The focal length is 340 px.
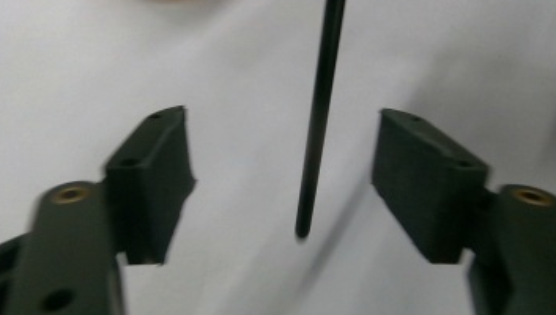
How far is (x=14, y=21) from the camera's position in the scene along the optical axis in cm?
25.0

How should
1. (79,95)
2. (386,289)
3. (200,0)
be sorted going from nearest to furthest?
(386,289) → (79,95) → (200,0)

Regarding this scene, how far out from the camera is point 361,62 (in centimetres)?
24.5

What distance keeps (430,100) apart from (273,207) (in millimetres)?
131

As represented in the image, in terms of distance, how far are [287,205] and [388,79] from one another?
0.389 feet

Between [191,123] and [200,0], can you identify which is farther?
[200,0]

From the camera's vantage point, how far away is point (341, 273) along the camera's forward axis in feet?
0.553

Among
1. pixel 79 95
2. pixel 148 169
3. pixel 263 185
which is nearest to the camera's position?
pixel 148 169

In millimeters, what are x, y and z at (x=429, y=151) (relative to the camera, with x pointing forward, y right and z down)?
(86, 37, -1)

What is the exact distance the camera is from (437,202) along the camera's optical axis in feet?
0.270

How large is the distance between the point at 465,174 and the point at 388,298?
0.107 m

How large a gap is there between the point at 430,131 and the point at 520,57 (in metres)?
0.225

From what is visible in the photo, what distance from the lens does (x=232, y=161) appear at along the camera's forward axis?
19.8 cm

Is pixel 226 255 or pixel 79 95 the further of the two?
pixel 79 95

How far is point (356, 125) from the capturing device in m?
0.216

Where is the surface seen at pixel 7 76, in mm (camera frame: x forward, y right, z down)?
(222, -182, -55)

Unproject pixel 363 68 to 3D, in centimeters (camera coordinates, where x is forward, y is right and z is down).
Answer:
(24.2, 5.9, -6.2)

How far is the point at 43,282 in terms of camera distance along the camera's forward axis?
54 millimetres

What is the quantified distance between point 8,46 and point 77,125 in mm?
97

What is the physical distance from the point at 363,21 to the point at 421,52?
0.050 m

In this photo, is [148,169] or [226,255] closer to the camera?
[148,169]

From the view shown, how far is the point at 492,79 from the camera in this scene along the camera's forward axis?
24.5 cm

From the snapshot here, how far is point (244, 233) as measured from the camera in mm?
176
